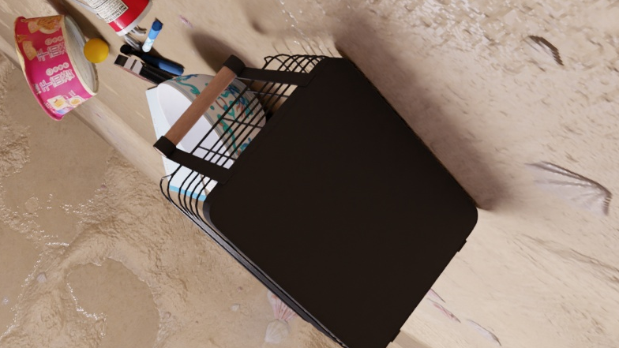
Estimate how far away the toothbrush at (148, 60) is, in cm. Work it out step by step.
Edges: (121, 47), (183, 72)
Real size across the view: about 9.3 cm
Size in the image = sqrt((183 - 121)^2 + (72 - 47)^2) = 67 px
Focal length: about 720 px
Distance from the camera = focal length * real size / size in the image = 720 * 9.3 / 67 = 99.9 cm
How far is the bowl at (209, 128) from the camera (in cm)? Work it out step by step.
Edges: (155, 135), (261, 106)
Real size across the view: about 12.3 cm
Size in the image = sqrt((261 - 155)^2 + (135 - 106)^2) = 110 px
Distance from the camera = focal length * real size / size in the image = 720 * 12.3 / 110 = 80.5 cm
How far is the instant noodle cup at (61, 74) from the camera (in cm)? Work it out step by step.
Edges: (22, 16), (59, 120)
Real size across the view: about 17.8 cm
Size in the image = sqrt((59 - 22)^2 + (120 - 16)^2) = 110 px
Distance from the camera = focal length * real size / size in the image = 720 * 17.8 / 110 = 116.5 cm
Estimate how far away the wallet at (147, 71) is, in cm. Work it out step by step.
Edges: (117, 56), (164, 81)
Real size across the view: about 7.7 cm
Size in the image = sqrt((164 - 117)^2 + (81 - 56)^2) = 53 px
Distance from the camera = focal length * real size / size in the image = 720 * 7.7 / 53 = 104.6 cm
